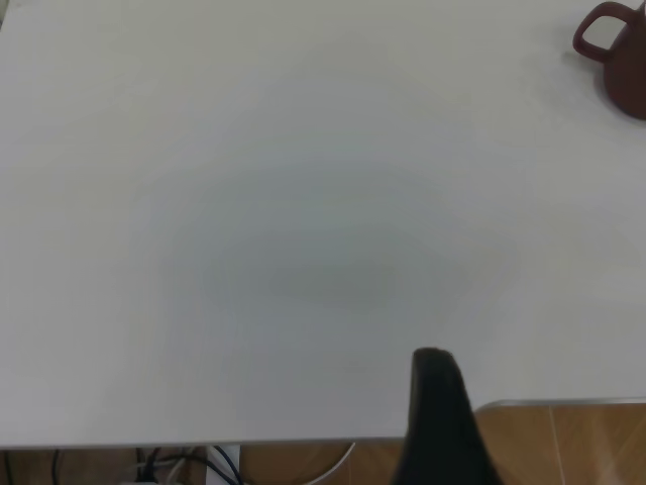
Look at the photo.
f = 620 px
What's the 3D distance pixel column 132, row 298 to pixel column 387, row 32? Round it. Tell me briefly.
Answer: I get 35 cm.
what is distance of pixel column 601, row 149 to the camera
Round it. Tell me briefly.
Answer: 56 cm or so.
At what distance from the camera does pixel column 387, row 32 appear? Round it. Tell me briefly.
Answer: Maybe 62 cm.
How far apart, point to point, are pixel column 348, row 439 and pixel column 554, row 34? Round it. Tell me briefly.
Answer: ~44 cm
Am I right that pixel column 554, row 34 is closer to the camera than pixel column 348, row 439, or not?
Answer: nope
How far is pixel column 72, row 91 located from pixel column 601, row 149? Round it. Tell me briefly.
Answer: 49 cm
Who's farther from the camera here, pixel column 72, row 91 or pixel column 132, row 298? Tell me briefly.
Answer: That would be pixel column 72, row 91.
